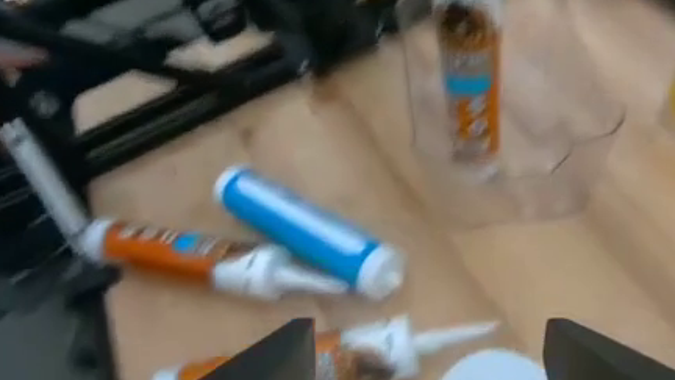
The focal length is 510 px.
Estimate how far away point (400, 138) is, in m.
0.568
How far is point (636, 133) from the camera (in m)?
0.511
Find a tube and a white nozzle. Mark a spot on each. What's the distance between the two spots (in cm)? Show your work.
Tube: at (246, 268), depth ≈ 45.8 cm
White nozzle: at (430, 341), depth ≈ 40.7 cm
Gap across the image ≈ 17.2 cm
Depth gap = 45.8 − 40.7 = 5.1 cm
Total distance = √(gap across the image² + depth gap²) = √(17.2² + 5.1²) = 17.9 cm
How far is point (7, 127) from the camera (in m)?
0.542
